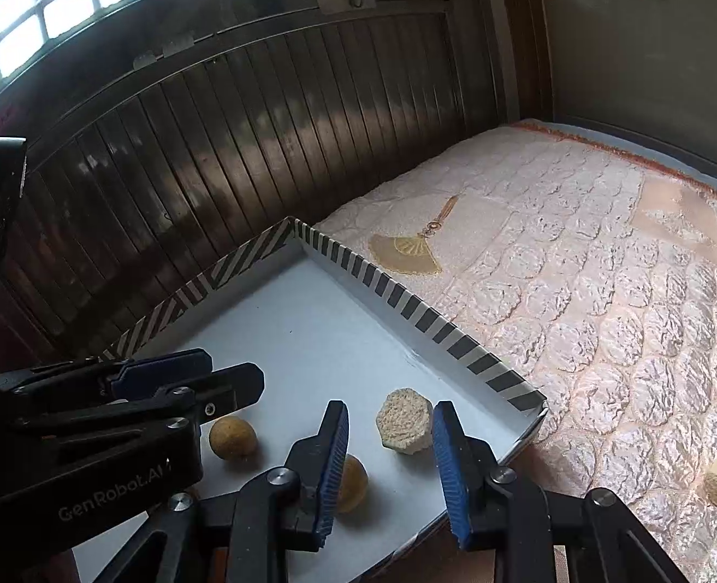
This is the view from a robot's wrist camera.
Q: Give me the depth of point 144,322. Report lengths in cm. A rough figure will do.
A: About 22 centimetres.
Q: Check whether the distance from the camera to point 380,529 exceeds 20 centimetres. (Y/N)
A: N.
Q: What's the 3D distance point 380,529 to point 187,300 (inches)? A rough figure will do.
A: About 8 inches.
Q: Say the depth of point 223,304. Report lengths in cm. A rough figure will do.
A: About 25 centimetres.
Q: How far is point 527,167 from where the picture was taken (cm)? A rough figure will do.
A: About 32 centimetres.
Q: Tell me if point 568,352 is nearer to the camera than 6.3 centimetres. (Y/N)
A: N.
